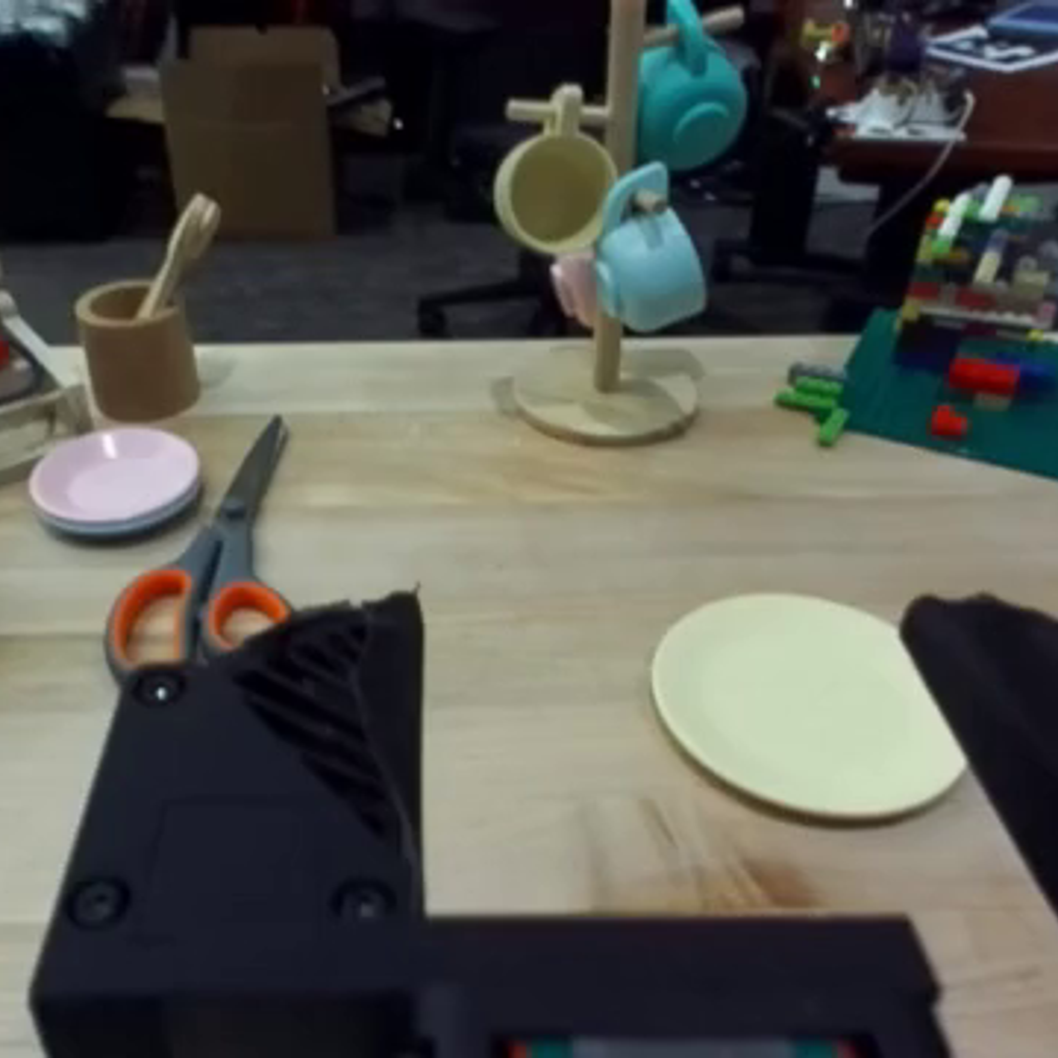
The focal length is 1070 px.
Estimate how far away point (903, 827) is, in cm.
36.3
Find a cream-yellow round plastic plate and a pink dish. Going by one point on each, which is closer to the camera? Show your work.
Cream-yellow round plastic plate: at (794, 703), depth ≈ 40.6 cm
Pink dish: at (116, 474), depth ≈ 53.5 cm
Comparison: 40.6 < 53.5
Answer: cream-yellow round plastic plate
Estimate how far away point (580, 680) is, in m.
0.422
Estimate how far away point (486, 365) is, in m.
0.639
